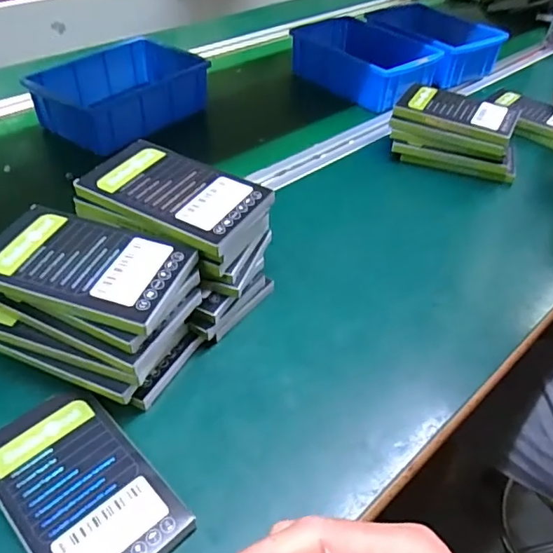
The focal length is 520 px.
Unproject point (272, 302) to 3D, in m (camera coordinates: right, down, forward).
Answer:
(-0.004, 0.022, 0.453)

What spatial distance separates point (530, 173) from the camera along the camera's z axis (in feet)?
2.062

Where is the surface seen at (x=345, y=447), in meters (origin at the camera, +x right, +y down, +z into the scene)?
(0.048, 0.118, 0.360)

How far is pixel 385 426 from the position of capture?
371 mm

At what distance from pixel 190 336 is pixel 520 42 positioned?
94.6cm

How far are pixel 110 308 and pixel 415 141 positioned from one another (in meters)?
0.428

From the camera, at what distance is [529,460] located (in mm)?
628

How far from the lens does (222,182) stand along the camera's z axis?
40.6 centimetres

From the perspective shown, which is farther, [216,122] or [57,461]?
[216,122]

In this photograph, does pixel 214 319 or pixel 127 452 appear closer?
pixel 127 452

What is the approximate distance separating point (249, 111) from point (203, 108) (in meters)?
0.152

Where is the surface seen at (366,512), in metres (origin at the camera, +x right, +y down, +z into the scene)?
(0.057, 0.148, 0.327)

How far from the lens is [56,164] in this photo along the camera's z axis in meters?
0.661

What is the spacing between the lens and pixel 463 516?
3.014ft

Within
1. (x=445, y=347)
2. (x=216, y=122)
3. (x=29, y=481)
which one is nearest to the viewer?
(x=29, y=481)

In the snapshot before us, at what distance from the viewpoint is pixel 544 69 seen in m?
0.940

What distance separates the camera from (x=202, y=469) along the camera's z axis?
13.46 inches

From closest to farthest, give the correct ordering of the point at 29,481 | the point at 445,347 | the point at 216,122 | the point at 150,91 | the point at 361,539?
the point at 361,539 → the point at 29,481 → the point at 445,347 → the point at 150,91 → the point at 216,122

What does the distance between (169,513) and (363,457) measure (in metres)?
0.132

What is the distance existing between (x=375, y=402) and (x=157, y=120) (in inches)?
17.39

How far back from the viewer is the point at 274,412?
37.9 centimetres

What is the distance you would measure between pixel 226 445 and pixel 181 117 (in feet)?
1.485

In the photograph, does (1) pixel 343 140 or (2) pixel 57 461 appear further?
(1) pixel 343 140
